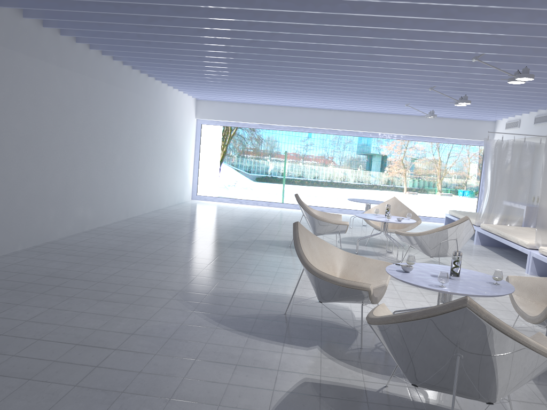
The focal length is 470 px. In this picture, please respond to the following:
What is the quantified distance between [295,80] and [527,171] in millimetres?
4277

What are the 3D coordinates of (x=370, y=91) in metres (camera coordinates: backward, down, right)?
(-7.96, -1.92, 1.63)

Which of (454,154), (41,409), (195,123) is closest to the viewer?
(41,409)

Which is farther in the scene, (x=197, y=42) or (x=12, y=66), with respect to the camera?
(x=197, y=42)

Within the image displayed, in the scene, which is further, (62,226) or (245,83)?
(245,83)

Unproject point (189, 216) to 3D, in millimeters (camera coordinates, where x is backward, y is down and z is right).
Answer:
(-8876, 215, -1566)

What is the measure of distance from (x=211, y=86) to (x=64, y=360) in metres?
6.98

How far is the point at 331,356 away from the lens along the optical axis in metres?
3.06

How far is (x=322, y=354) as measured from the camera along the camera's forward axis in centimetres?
307

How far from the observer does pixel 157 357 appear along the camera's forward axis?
283 cm

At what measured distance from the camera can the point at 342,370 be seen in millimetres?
2862

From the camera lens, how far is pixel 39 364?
2620 mm

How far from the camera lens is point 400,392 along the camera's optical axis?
2645 millimetres

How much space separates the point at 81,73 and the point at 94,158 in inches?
46.4

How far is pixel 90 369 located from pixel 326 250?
200 cm

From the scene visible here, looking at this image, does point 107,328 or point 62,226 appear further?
point 62,226

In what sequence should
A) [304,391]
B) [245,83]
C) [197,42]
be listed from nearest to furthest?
[304,391]
[197,42]
[245,83]

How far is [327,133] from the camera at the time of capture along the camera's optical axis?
11367mm

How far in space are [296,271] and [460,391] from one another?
3167mm

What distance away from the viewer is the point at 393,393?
2627mm

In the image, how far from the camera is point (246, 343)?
3161mm

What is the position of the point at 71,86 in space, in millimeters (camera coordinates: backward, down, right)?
(-5909, -1483, -2522)

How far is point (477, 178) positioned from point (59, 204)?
1061cm
